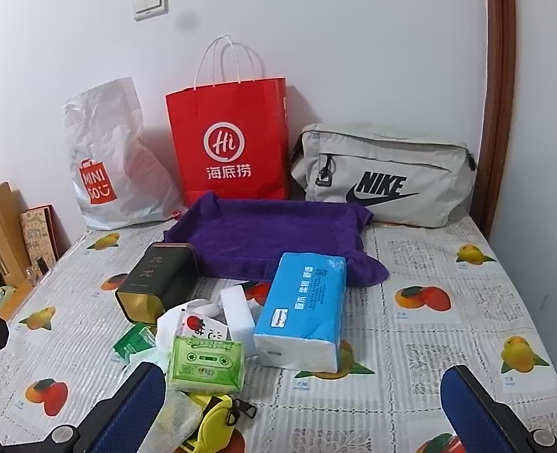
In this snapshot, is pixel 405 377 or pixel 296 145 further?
pixel 296 145

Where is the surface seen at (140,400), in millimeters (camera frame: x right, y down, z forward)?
(-44, 52, 84)

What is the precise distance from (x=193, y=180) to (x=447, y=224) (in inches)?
21.60

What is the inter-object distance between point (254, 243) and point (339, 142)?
253 millimetres

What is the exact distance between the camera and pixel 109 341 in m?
0.395

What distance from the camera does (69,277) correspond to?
546mm

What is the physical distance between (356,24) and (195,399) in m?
0.743

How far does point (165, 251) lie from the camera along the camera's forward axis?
1.551 feet

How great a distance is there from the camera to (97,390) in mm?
321

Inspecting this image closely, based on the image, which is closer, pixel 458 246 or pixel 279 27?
pixel 458 246

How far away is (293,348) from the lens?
12.70 inches

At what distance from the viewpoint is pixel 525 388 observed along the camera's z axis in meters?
0.262

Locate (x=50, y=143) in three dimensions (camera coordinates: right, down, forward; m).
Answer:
(-0.689, -0.275, 0.790)

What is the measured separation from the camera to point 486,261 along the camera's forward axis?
489 millimetres

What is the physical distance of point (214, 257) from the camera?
0.491 metres

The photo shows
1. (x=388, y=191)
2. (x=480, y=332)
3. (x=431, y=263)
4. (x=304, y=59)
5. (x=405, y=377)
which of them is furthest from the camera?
(x=304, y=59)

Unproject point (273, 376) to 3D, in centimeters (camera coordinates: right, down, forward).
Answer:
(-0.7, 16.5, 33.4)

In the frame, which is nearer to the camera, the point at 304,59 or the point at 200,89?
the point at 200,89

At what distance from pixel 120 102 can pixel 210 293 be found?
0.419m

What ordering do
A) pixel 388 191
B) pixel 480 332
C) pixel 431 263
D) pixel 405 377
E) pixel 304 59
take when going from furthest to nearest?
pixel 304 59, pixel 388 191, pixel 431 263, pixel 480 332, pixel 405 377

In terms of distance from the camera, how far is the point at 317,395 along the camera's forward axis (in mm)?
308

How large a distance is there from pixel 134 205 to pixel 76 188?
0.174 meters

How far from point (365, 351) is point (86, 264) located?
0.553 meters
